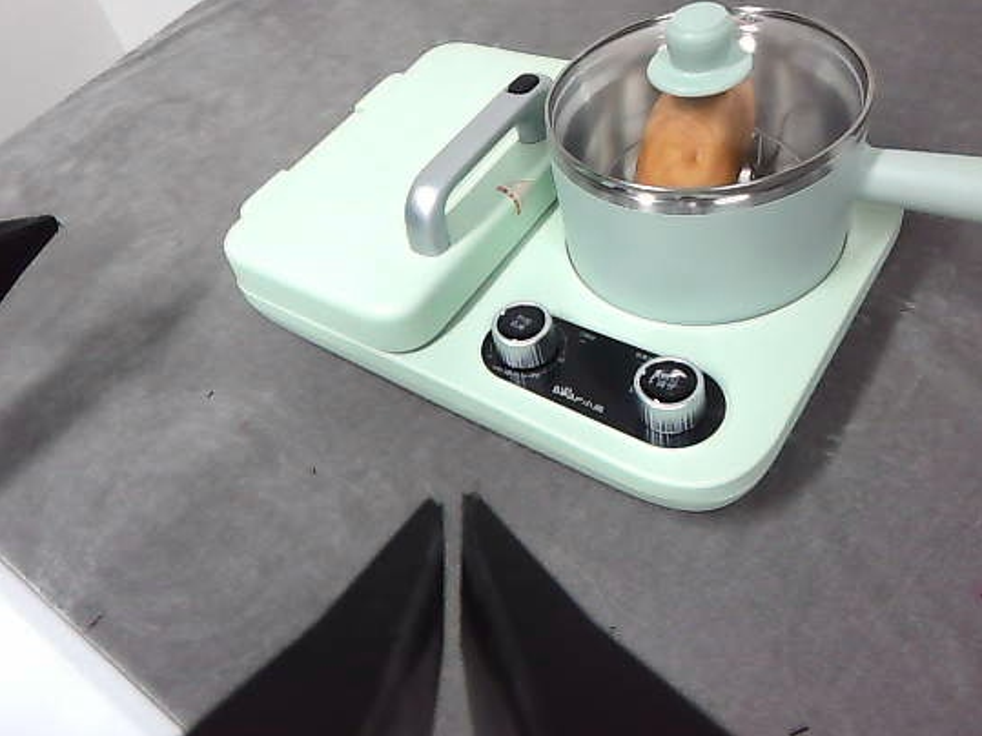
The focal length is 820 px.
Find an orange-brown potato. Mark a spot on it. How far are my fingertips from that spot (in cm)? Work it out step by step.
Where the fingertips would meet: at (454, 526), depth ≈ 12.3 cm
Orange-brown potato: at (695, 148), depth ≈ 40.8 cm
Forward = object depth − fingertip depth = 40.8 − 12.3 = 28.5 cm
Right of the fingertips ≈ 12.1 cm
Down from the fingertips ≈ -11.9 cm
Straight-line distance = √(forward² + right² + down²) = √(28.5² + 12.1² + (-11.9)²) = 33.2 cm
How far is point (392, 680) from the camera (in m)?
0.077
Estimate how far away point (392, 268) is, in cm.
46.7
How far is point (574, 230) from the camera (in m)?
0.445
